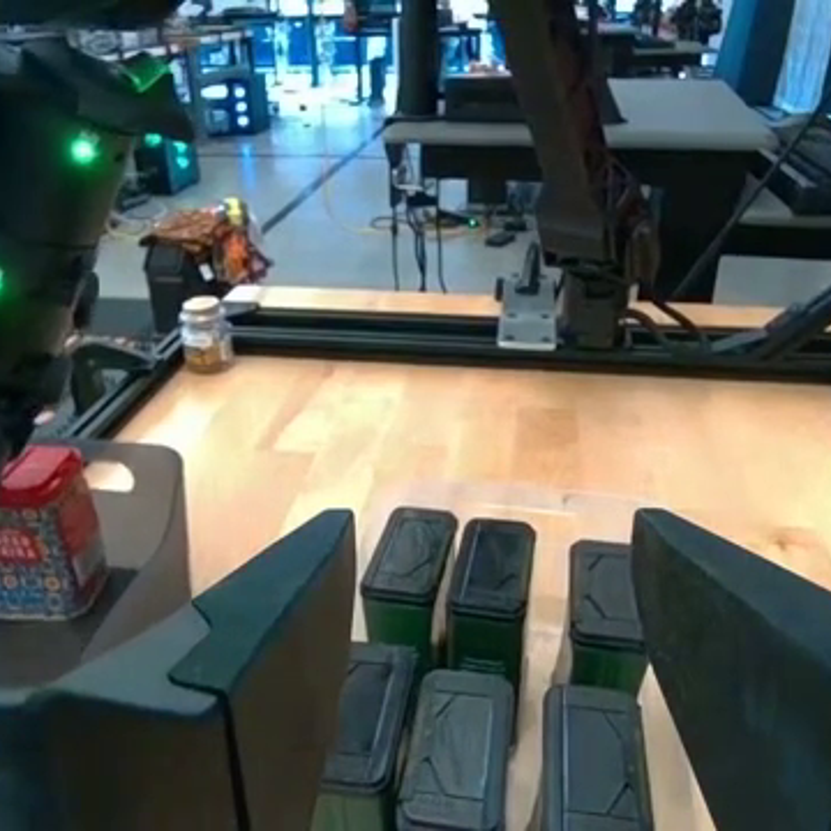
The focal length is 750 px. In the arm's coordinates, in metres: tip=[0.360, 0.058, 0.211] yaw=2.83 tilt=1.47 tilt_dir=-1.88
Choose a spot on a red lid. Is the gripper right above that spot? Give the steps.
Red lid: at (47, 465)
Where the gripper would land: below the image
Error right in the image ≈ -0.201 m
Error up in the image ≈ 0.238 m
Image right, in the arm's axes = (cos(yaw), sin(yaw)) = (cos(2.83), sin(2.83)) = (-0.952, 0.307)
Image up, in the arm's axes = (-sin(yaw), cos(yaw)) = (-0.307, -0.952)
Move = error right * image right + error up * image up = -0.201 * (-0.952, 0.307) + 0.238 * (-0.307, -0.952) = (0.118, -0.288) m
Target = tip + move = (0.360, 0.058) + (0.118, -0.288) = (0.478, -0.230) m
Length of the move = sqrt(0.118^2 + (-0.288)^2) = 0.311 m
Lined up (within 0.02 m)? 0.311 >= 0.02, so no
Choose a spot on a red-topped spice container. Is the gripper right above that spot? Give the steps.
Red-topped spice container: at (31, 555)
Where the gripper would land: below the image
Error right in the image ≈ -0.209 m
Error up in the image ≈ 0.217 m
Image right, in the arm's axes = (cos(yaw), sin(yaw)) = (cos(2.83), sin(2.83)) = (-0.952, 0.307)
Image up, in the arm's axes = (-sin(yaw), cos(yaw)) = (-0.307, -0.952)
Move = error right * image right + error up * image up = -0.209 * (-0.952, 0.307) + 0.217 * (-0.307, -0.952) = (0.132, -0.271) m
Target = tip + move = (0.360, 0.058) + (0.132, -0.271) = (0.492, -0.213) m
Length of the move = sqrt(0.132^2 + (-0.271)^2) = 0.301 m
Lined up (within 0.02 m)? 0.301 >= 0.02, so no
